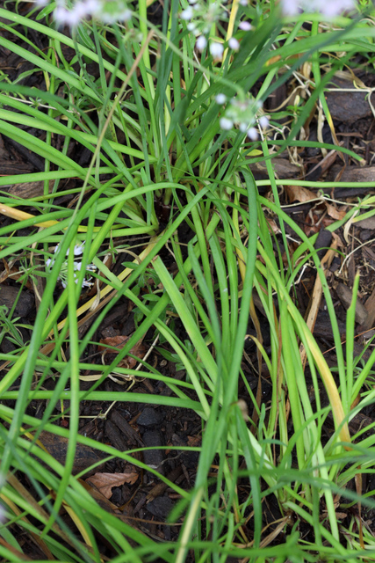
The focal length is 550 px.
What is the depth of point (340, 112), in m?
0.721
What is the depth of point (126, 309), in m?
0.614
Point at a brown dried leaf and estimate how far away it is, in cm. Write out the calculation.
Position in the image: (111, 481)
Edge pixels: (90, 484), (137, 477)
Size in the image = √((137 − 90)² + (484 − 477)²) = 48 px
Real size ≈ 4.7 cm
Distance from the camera = focal length × real size / size in the image = 550 × 4.7 / 48 = 53.9 cm
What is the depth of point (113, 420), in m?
0.569
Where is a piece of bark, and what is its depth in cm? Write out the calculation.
Position in the image: (80, 456)
Edge pixels: (39, 436), (102, 468)
Size in the image = √((102 − 39)² + (468 − 436)²) = 71 px
Real size ≈ 7.0 cm
Distance from the camera = focal length × real size / size in the image = 550 × 7.0 / 71 = 54.2 cm
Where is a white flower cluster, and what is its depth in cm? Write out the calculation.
Position in the image: (241, 115)
Edge pixels: (215, 98), (266, 127)
Size in the image = √((266 − 215)² + (127 − 98)²) = 59 px
Real size ≈ 3.8 cm
Distance from the camera = focal length × real size / size in the image = 550 × 3.8 / 59 = 35.4 cm
